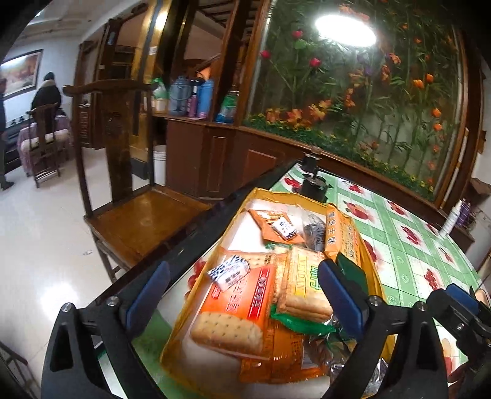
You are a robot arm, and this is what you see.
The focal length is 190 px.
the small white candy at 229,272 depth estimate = 15.8 centimetres.
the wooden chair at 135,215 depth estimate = 65.5 centimetres.
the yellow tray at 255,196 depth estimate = 32.6 centimetres.
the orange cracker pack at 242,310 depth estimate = 13.5 centimetres.
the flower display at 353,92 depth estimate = 98.2 centimetres.
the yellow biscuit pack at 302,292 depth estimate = 14.7 centimetres.
